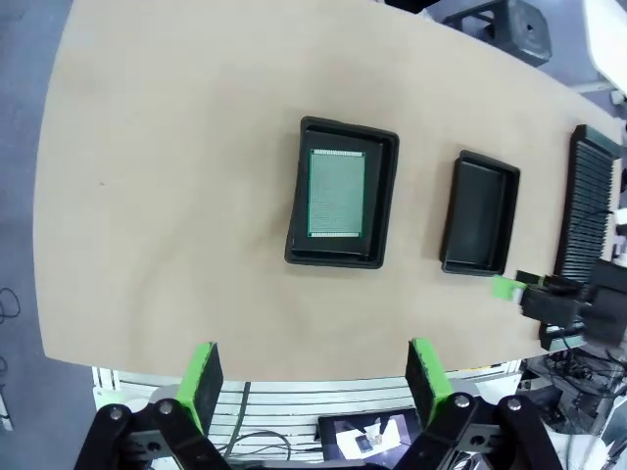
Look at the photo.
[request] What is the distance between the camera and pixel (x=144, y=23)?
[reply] Looks like 14.9 inches.
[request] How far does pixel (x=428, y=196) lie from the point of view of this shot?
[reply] About 20.4 inches from the camera.
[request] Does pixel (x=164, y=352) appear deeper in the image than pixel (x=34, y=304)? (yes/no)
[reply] no
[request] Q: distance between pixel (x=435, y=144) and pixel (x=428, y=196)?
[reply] Approximately 3.2 inches.
